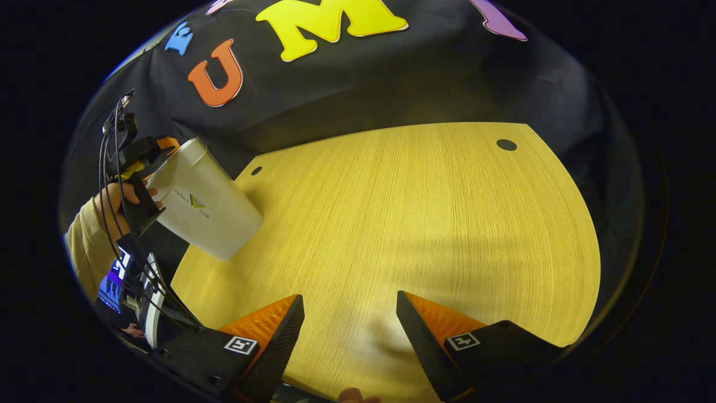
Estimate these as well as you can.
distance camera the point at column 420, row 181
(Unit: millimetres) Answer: 394 mm from the camera.
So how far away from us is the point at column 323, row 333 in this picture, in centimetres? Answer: Maybe 22.8 cm.
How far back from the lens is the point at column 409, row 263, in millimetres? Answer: Around 277 mm.
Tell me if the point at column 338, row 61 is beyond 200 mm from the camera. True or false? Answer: true
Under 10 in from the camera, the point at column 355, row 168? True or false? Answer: false
